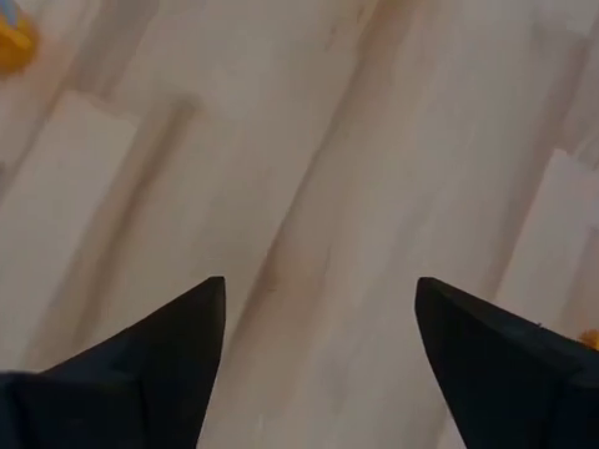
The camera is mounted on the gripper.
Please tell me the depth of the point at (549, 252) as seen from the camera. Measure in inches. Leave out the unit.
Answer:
10.2
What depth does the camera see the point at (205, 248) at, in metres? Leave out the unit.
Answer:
0.218
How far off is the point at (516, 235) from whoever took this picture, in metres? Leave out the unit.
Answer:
0.254
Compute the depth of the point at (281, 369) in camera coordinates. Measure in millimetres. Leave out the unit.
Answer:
222
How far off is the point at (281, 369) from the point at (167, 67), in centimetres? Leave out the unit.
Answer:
17.7
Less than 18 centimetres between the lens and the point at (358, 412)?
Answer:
no
